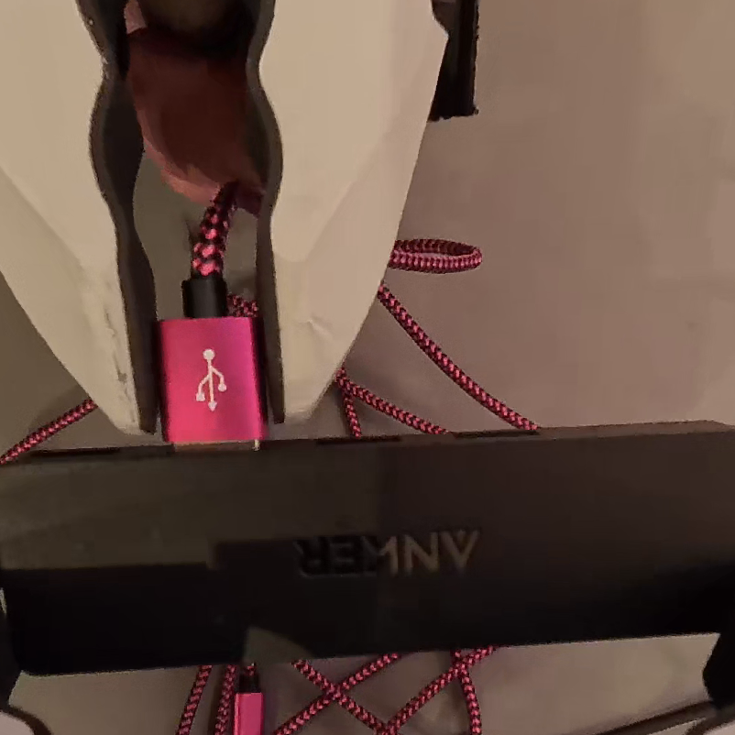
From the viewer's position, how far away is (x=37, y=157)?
0.099m

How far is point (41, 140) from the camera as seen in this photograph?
100 millimetres

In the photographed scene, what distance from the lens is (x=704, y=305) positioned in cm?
24.5

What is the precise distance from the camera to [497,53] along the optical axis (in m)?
0.281

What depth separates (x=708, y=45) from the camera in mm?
277
